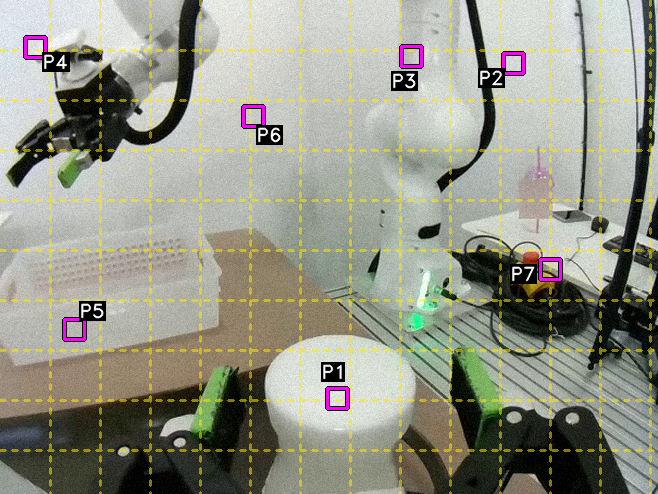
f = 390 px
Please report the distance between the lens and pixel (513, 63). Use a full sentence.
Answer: In camera coordinates, pixel (513, 63) has a depth of 171.5 centimeters.
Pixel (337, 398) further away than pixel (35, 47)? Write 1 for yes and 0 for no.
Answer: 0
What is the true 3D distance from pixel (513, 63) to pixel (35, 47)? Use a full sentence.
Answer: The distance separating pixel (513, 63) and pixel (35, 47) is roughly 208.3 centimeters.
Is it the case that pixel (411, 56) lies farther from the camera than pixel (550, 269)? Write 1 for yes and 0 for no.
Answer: 0
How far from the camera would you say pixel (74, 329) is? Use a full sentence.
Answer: Seen from the camera, pixel (74, 329) lies at a depth of 36.4 centimeters.
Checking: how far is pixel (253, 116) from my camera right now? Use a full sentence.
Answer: The image puts pixel (253, 116) at a depth of 130.0 centimeters.
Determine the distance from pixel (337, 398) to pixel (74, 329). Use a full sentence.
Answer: Measured point to point, pixel (337, 398) and pixel (74, 329) are 37.6 centimeters apart.
